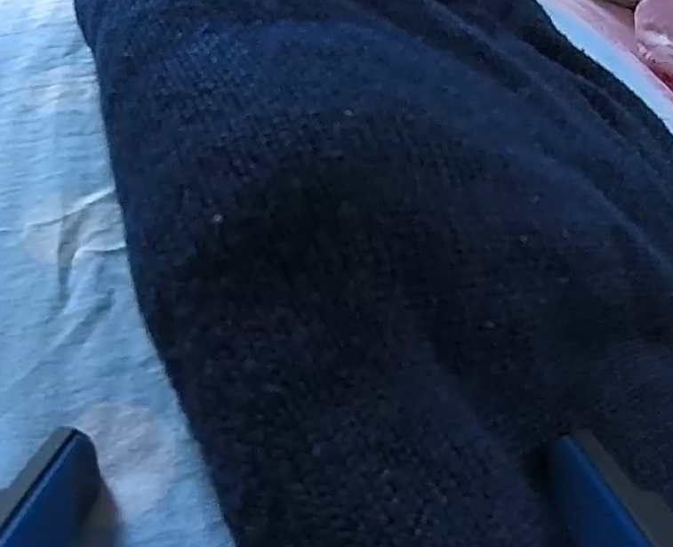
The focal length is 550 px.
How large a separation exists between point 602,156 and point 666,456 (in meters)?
0.098

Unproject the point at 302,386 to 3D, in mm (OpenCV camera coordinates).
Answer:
(-6, 19, 89)

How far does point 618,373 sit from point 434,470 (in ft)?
0.220

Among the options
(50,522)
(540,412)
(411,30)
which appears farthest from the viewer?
(411,30)

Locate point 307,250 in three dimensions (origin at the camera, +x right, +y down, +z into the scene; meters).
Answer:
(-0.005, -0.004, 0.096)

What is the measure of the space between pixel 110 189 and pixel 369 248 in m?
0.113

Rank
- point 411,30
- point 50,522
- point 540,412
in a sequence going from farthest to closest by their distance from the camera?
1. point 411,30
2. point 540,412
3. point 50,522

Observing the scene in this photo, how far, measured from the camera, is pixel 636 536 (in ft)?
0.225

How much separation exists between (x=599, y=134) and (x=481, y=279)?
0.102 m

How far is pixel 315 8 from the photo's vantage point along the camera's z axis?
0.132 meters

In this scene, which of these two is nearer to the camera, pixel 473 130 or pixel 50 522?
pixel 50 522

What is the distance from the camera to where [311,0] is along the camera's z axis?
0.133 meters

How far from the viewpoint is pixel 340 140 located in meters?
0.101

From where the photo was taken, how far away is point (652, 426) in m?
0.119

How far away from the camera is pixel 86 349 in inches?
5.42

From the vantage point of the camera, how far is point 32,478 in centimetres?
8.6

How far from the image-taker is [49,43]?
0.668ft

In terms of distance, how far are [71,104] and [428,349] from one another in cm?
17.0

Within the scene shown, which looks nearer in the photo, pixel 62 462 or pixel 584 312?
pixel 62 462

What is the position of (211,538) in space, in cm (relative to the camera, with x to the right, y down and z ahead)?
(-2.9, 6.3, 11.6)

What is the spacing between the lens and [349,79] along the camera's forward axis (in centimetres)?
11.2

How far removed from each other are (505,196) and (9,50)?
0.209 meters

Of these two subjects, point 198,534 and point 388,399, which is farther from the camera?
point 198,534
